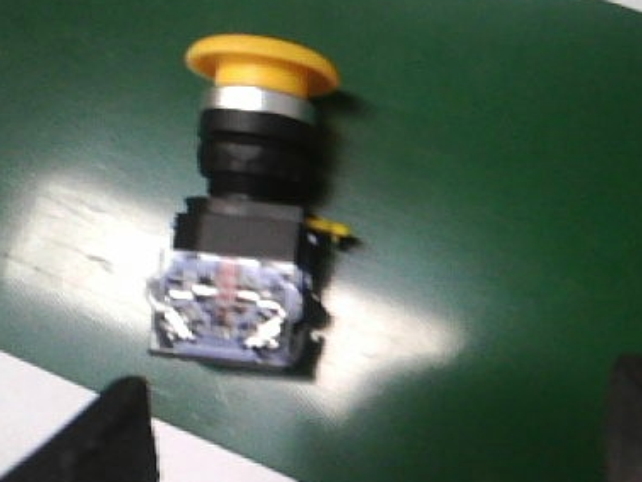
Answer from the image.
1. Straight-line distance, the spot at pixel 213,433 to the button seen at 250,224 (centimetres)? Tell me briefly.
Estimated: 5.8 cm.
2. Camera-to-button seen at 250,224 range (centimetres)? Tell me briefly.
The camera is 20.4 cm from the button seen at 250,224.
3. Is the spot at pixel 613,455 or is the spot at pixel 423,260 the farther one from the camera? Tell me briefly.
The spot at pixel 423,260 is further away.
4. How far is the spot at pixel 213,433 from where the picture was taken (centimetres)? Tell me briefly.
Maybe 22.2 cm.
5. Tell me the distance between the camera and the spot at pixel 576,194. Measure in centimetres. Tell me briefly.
22.0 cm or so.
